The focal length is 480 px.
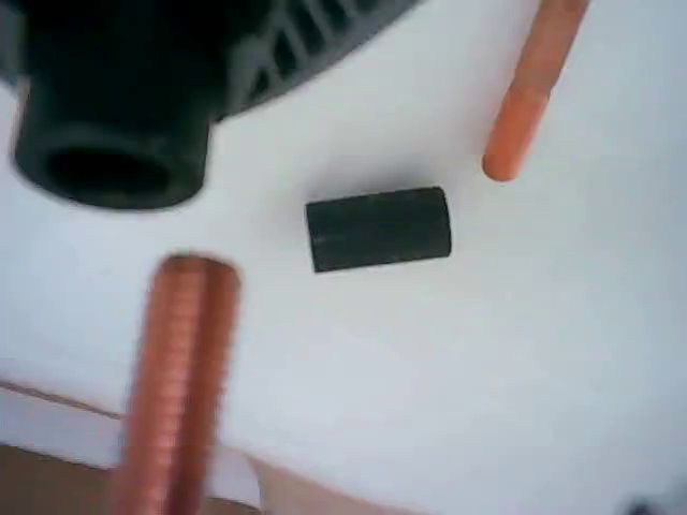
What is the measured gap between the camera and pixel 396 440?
0.637 ft

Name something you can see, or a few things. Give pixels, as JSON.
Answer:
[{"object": "black cylindrical sleeve", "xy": [378, 227]}]
